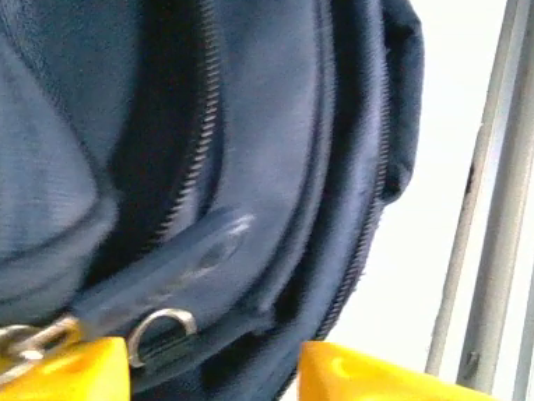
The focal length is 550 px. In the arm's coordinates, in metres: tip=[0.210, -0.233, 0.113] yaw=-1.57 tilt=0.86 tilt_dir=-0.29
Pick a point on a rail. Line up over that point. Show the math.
Rail: at (512, 108)
Where the gripper would land: (195, 369)
Offset right in the image ≈ 0.193 m
Offset up in the image ≈ 0.127 m
Image right, in the arm's axes = (cos(yaw), sin(yaw)) = (cos(-1.57), sin(-1.57)) = (0.001, -1.000)
Image up, in the arm's axes = (-sin(yaw), cos(yaw)) = (1.000, 0.001)
Move = offset right × image right + offset up × image up = 0.193 × (0.001, -1.000) + 0.127 × (1.000, 0.001) = (0.127, -0.193) m
Target = tip + move = (0.210, -0.233) + (0.127, -0.193) = (0.337, -0.426) m
Length of the move = √(0.127² + (-0.193)²) = 0.231 m
Lined up before the move (within 0.02 m)? 0.231 ≥ 0.02, so no
